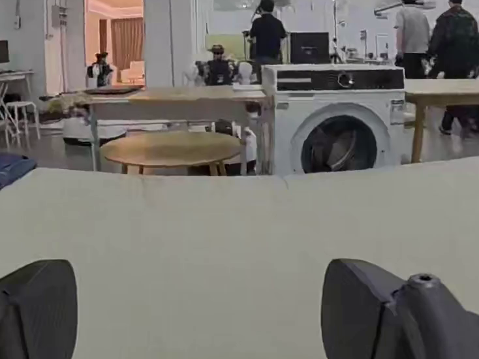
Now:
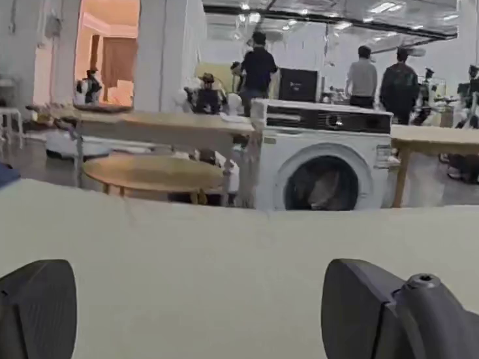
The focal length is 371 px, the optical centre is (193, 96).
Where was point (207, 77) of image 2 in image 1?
[217, 48]
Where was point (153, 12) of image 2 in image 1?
out of view
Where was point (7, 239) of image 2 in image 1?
[23, 230]
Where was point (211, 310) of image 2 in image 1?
[227, 282]
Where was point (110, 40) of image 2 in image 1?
[117, 22]
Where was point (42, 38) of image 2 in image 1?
[49, 29]
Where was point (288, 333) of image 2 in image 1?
[305, 301]
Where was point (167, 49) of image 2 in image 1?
[175, 25]
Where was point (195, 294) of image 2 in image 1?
[210, 267]
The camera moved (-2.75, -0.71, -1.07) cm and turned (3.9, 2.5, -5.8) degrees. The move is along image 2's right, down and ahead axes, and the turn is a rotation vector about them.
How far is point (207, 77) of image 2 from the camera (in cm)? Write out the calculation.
Match in image 1: (217, 48)
Lens distortion: small
Corrected for the turn = (217, 48) rotated by (-3.9, -2.5, 5.8) degrees = (204, 75)
Parallax in x = 204 − 207 = -3 px, too small to triangulate
Estimated depth ≈ 301.6 cm
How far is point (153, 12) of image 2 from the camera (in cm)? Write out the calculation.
Match in image 1: out of view, so can't triangulate
Estimated depth ≈ 642.4 cm
